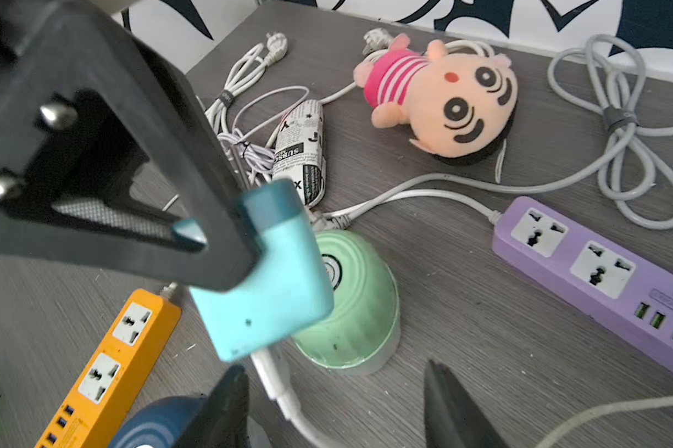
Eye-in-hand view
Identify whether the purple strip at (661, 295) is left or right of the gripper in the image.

Right

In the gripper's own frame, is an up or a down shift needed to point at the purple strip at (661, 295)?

Down

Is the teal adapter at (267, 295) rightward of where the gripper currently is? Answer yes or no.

No

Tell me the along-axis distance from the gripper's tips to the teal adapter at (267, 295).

22 millimeters

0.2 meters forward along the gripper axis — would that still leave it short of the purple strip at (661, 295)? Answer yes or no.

No

